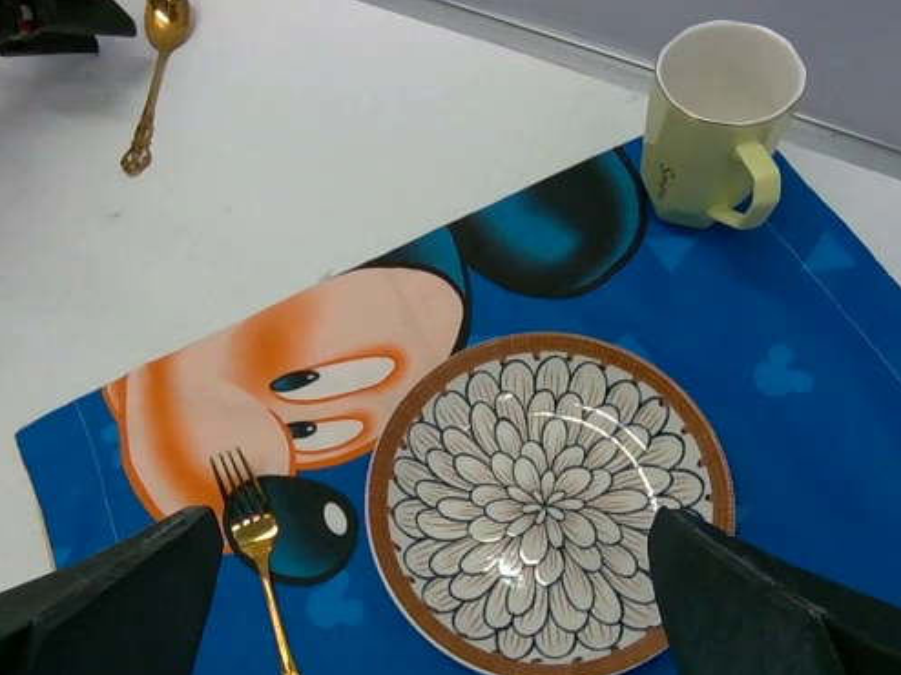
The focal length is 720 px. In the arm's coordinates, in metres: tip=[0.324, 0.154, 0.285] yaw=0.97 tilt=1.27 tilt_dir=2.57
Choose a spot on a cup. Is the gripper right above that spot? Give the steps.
Cup: pixel (730, 79)
Spot straight below the gripper: (485, 649)
Error right in the image ≈ 0.163 m
Error up in the image ≈ 0.320 m
Image right, in the arm's axes = (cos(yaw), sin(yaw)) = (cos(0.97), sin(0.97)) = (0.565, 0.825)
Image up, in the arm's axes = (-sin(yaw), cos(yaw)) = (-0.825, 0.565)
Move = error right · image right + error up · image up = 0.163 · (0.565, 0.825) + 0.320 · (-0.825, 0.565) = (-0.172, 0.315) m
Goal = tip + move = (0.324, 0.154) + (-0.172, 0.315) = (0.152, 0.469) m
Distance to move = √((-0.172)² + 0.315²) = 0.359 m
Lined up (within 0.02 m)? 0.359 ≥ 0.02, so no
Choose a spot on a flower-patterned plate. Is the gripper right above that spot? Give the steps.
Flower-patterned plate: pixel (528, 466)
Spot straight below the gripper: (485, 649)
Error right in the image ≈ 0.029 m
Error up in the image ≈ 0.108 m
Image right, in the arm's axes = (cos(yaw), sin(yaw)) = (cos(0.97), sin(0.97)) = (0.565, 0.825)
Image up, in the arm's axes = (-sin(yaw), cos(yaw)) = (-0.825, 0.565)
Move = error right · image right + error up · image up = 0.029 · (0.565, 0.825) + 0.108 · (-0.825, 0.565) = (-0.073, 0.085) m
Goal = tip + move = (0.324, 0.154) + (-0.073, 0.085) = (0.251, 0.239) m
Distance to move = √((-0.073)² + 0.085²) = 0.112 m
Lined up (within 0.02 m)? 0.112 ≥ 0.02, so no
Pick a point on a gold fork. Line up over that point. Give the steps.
Gold fork: pixel (247, 517)
Spot straight below the gripper: (485, 649)
Error right in the image ≈ -0.148 m
Error up in the image ≈ 0.084 m
Image right, in the arm's axes = (cos(yaw), sin(yaw)) = (cos(0.97), sin(0.97)) = (0.565, 0.825)
Image up, in the arm's axes = (-sin(yaw), cos(yaw)) = (-0.825, 0.565)
Move = error right · image right + error up · image up = -0.148 · (0.565, 0.825) + 0.084 · (-0.825, 0.565) = (-0.153, -0.075) m
Goal = tip + move = (0.324, 0.154) + (-0.153, -0.075) = (0.171, 0.079) m
Distance to move = √((-0.153)² + (-0.075)²) = 0.170 m
Lined up before the move (within 0.02 m)? 0.170 ≥ 0.02, so no
